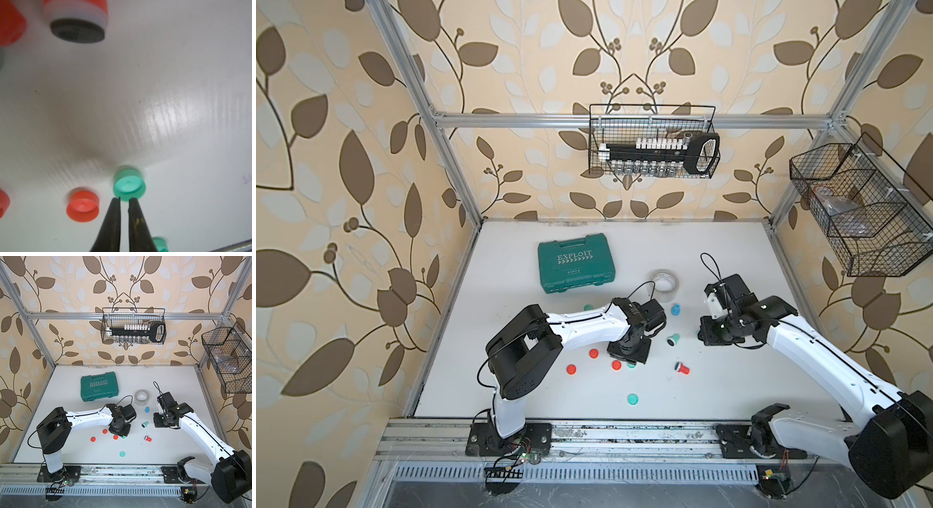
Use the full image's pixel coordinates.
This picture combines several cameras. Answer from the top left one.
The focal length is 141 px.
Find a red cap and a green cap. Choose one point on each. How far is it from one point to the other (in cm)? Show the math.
Red cap: pixel (82, 206), depth ~ 12.1 cm
Green cap: pixel (129, 185), depth ~ 11.3 cm
Offset across the image ~ 4.5 cm
Depth offset = 12.1 - 11.3 = 0.8 cm
Total distance = sqrt(offset across the image**2 + depth offset**2) = sqrt(4.5**2 + 0.8**2) = 4.6 cm
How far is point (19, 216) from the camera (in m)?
0.122
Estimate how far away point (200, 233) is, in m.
0.154
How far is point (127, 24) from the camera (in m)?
0.074
